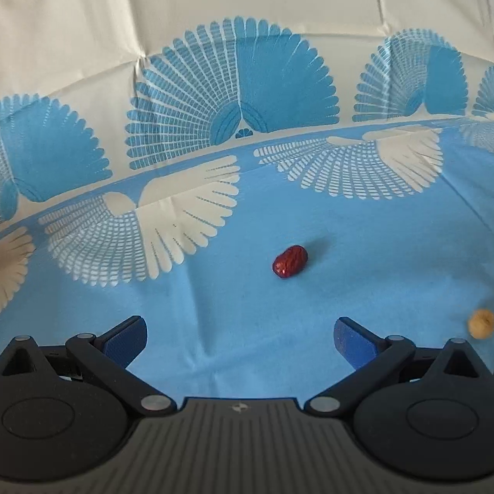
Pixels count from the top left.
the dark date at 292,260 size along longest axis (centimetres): 3
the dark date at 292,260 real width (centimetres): 2
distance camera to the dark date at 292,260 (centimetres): 23
